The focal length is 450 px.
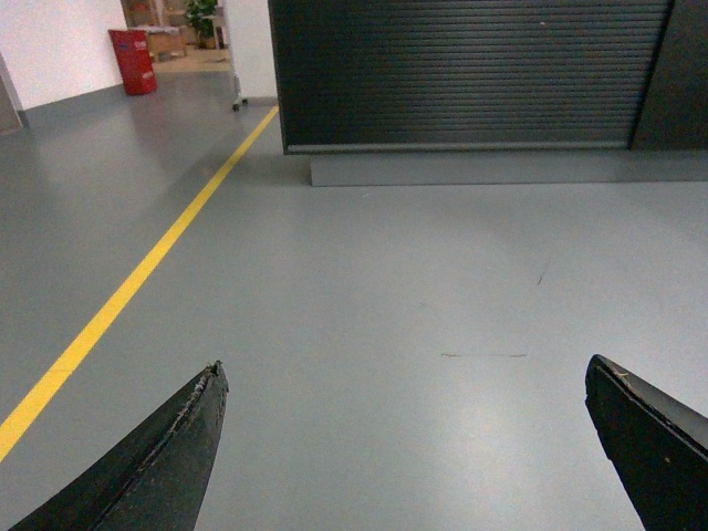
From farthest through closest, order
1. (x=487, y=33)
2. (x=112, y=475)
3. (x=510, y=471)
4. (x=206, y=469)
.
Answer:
(x=487, y=33) > (x=510, y=471) > (x=206, y=469) > (x=112, y=475)

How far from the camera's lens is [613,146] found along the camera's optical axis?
167.1 centimetres

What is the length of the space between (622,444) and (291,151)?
5.513ft

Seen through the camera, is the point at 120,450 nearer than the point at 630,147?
Yes

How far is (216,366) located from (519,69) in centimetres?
171.3

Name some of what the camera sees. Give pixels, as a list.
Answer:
- red bin (136,60)

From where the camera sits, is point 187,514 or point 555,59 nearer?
point 187,514

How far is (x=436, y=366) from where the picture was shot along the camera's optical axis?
92.3cm

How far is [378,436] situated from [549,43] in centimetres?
142.9

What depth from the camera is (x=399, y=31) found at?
4.863 ft

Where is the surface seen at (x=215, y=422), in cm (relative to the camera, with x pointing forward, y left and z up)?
(9.4, 3.2, -3.2)

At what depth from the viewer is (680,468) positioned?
0.239ft

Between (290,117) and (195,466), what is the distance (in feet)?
5.48

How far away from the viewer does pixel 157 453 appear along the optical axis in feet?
0.24

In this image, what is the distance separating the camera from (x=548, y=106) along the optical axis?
160.5cm

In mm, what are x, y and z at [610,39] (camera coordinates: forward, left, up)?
(1497, -830, 799)

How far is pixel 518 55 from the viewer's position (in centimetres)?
152.1

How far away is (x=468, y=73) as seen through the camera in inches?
60.93
